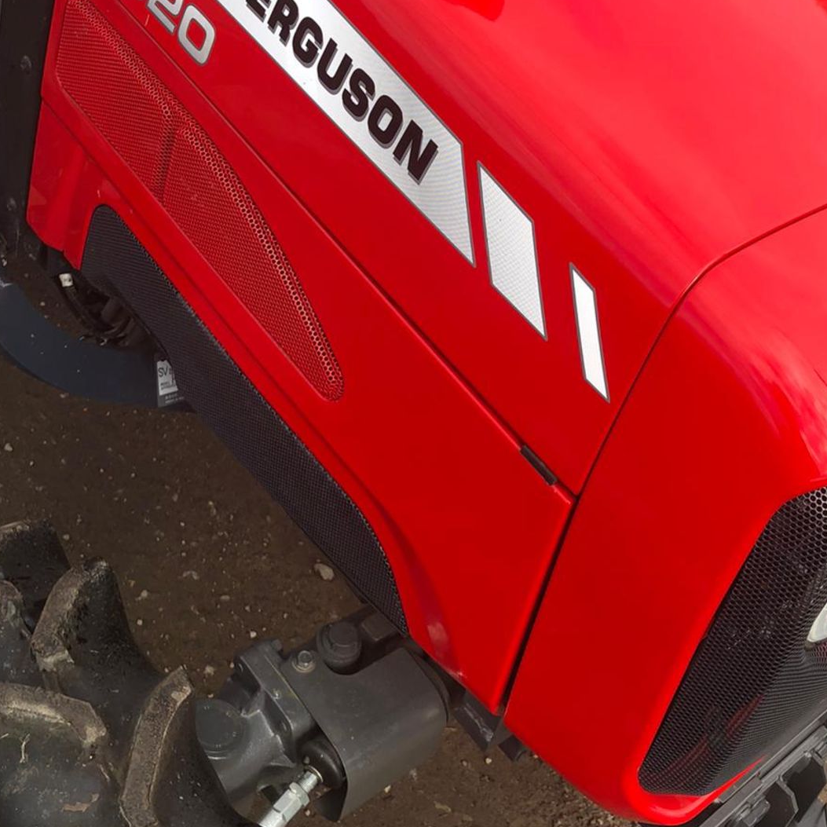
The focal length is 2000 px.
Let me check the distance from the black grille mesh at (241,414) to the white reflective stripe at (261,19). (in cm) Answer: 38 cm
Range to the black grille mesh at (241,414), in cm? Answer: 188 cm
